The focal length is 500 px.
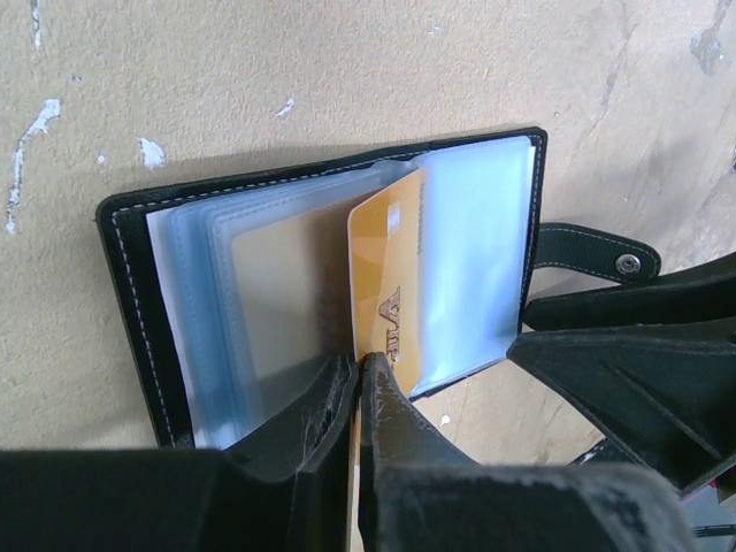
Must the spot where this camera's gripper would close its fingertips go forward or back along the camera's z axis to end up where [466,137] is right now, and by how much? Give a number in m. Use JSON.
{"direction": "forward", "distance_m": 0.024}

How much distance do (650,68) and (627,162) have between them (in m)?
0.043

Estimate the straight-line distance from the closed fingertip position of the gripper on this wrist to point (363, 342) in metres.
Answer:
0.007

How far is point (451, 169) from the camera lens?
0.541 ft

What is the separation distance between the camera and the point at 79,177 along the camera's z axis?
0.372ft

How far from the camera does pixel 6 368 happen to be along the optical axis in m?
0.118

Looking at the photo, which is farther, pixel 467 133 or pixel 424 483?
pixel 467 133

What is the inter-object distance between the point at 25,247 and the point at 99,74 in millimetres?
42

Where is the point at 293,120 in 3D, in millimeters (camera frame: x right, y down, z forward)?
(-20, -43, 136)

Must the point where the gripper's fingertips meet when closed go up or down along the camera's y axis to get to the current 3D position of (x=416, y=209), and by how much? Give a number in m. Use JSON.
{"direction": "up", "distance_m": 0.047}

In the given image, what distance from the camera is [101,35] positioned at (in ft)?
0.351

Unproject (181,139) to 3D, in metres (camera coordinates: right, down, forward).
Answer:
(-0.046, -0.033, 0.122)

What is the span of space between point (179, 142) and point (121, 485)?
0.106 metres

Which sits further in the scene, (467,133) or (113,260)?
(467,133)

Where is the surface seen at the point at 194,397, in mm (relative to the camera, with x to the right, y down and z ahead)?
(-47, 33, 137)

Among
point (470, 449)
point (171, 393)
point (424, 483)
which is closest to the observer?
point (424, 483)

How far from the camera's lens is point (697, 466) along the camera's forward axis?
0.172 metres

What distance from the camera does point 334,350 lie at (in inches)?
6.32

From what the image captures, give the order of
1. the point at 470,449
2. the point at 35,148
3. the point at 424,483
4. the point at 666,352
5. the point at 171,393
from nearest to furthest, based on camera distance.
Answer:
the point at 424,483 → the point at 35,148 → the point at 171,393 → the point at 666,352 → the point at 470,449

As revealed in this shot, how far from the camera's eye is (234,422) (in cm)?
14.7

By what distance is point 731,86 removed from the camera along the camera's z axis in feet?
0.885

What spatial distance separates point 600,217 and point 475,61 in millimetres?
117

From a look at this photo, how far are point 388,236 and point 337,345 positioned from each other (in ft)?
0.135

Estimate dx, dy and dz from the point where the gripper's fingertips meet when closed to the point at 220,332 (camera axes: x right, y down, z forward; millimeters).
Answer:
(-38, -11, -13)

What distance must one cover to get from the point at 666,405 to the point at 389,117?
0.141 m

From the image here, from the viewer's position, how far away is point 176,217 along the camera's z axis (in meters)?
0.120

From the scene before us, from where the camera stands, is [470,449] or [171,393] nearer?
[171,393]
